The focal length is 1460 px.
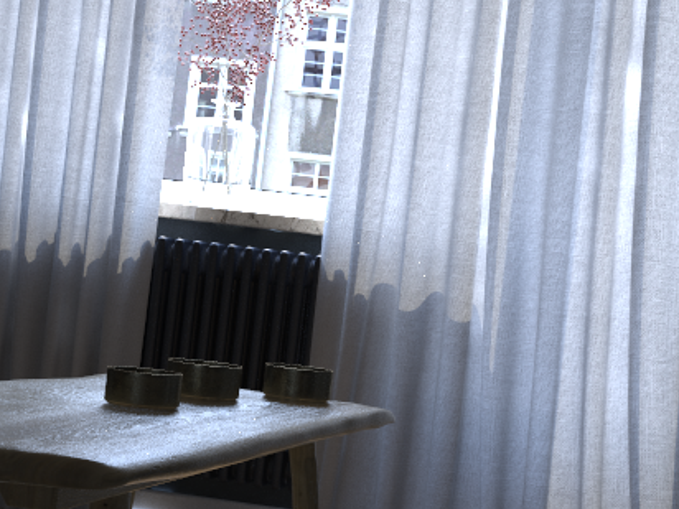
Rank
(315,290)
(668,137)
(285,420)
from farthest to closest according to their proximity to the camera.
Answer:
1. (315,290)
2. (668,137)
3. (285,420)

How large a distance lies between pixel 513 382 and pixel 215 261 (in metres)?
0.82

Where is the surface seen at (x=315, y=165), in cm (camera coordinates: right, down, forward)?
(-6, -24, 407)

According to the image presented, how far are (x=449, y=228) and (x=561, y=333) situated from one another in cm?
38

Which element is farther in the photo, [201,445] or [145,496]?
[145,496]

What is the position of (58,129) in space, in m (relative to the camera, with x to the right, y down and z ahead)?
(-0.71, -0.31, 3.84)

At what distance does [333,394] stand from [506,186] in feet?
2.16

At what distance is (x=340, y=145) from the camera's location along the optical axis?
365 cm

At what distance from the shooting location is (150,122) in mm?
3768

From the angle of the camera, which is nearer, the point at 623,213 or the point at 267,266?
the point at 623,213

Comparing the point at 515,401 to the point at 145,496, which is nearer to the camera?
the point at 515,401

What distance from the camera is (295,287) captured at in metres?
3.69

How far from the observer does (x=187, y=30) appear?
418cm

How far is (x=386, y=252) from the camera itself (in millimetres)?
3615

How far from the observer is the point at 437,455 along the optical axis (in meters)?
3.50

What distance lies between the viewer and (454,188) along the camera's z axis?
3575 millimetres

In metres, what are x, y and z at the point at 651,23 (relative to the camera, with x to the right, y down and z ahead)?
(0.73, -0.54, 3.42)

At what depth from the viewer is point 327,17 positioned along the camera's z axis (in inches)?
161

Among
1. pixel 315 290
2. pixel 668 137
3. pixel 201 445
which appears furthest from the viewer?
pixel 315 290

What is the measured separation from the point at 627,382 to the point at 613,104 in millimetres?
660

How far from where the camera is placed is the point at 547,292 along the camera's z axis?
3443 mm

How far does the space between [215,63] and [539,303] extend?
1.26 m

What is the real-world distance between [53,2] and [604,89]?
4.62 ft
